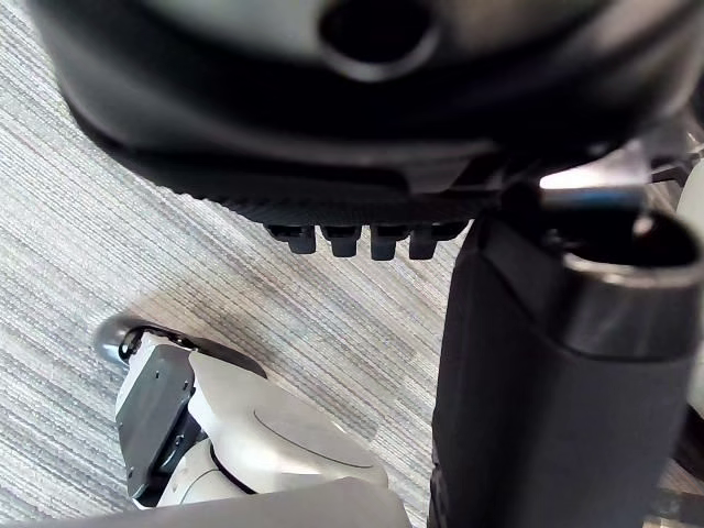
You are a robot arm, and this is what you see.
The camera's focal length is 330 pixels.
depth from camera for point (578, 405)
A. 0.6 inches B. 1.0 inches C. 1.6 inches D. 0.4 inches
C
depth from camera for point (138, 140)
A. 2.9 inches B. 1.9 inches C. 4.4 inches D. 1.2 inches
B
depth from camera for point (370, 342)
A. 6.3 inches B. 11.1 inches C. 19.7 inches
C
